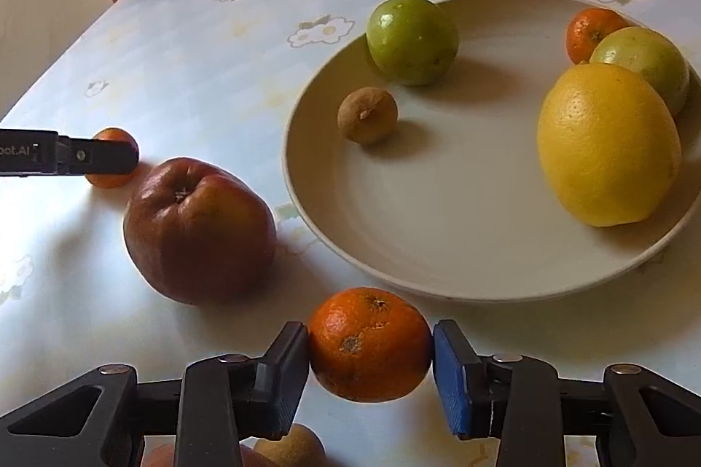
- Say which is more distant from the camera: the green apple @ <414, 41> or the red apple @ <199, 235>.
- the green apple
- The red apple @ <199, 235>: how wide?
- 63 millimeters
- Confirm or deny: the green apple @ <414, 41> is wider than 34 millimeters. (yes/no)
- yes
